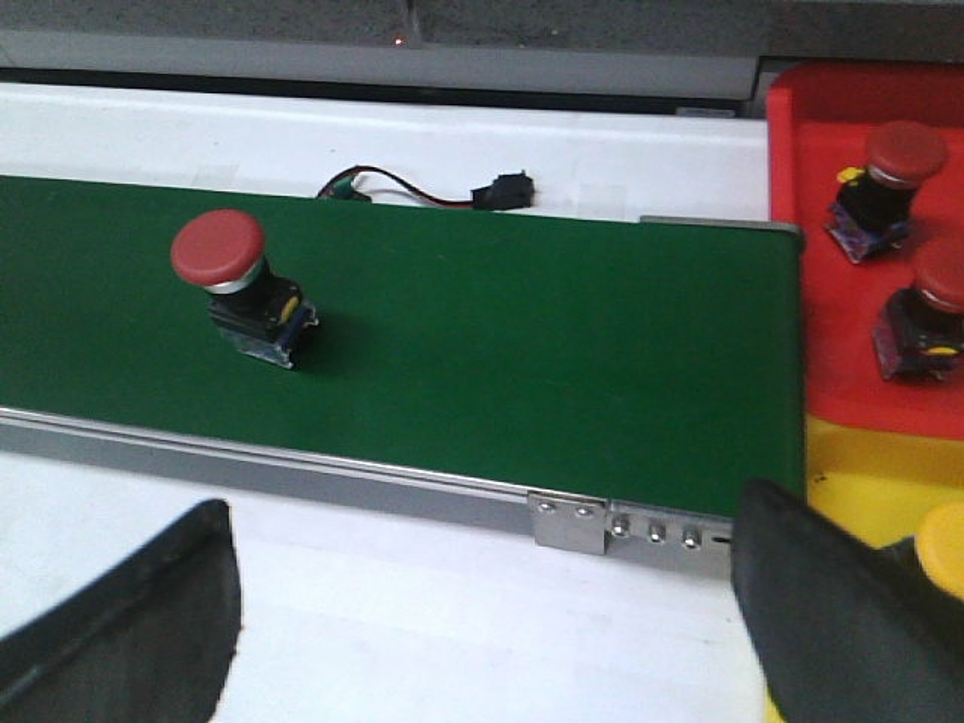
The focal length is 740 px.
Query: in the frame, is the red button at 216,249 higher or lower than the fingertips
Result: Higher.
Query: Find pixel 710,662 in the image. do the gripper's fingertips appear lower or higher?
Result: Higher.
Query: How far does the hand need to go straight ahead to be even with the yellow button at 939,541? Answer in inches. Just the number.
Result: 5.1
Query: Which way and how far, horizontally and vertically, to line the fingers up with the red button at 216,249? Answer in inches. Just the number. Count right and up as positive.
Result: (-4.2, 0.1)
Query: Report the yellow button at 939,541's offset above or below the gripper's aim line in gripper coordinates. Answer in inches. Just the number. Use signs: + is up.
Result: -3.6
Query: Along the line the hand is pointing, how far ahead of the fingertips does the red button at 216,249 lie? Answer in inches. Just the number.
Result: 7.5
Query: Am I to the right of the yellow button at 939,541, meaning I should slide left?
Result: No.
